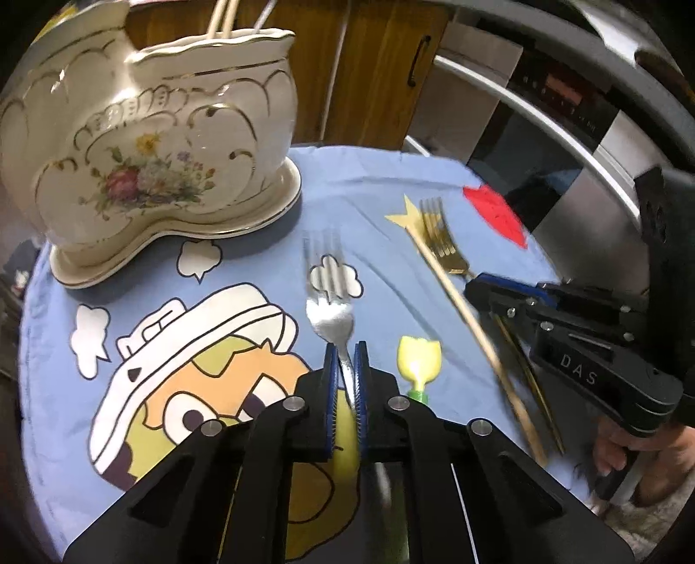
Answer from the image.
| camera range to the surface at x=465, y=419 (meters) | 0.122 |
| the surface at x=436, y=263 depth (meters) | 0.177 |
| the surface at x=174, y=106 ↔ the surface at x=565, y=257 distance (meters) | 0.502 |
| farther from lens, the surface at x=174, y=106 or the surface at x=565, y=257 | surface at x=565, y=257 |
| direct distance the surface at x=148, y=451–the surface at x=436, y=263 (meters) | 0.205 |
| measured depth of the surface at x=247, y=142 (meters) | 0.097 |
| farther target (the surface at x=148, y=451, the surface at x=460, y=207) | surface at x=460, y=207 |
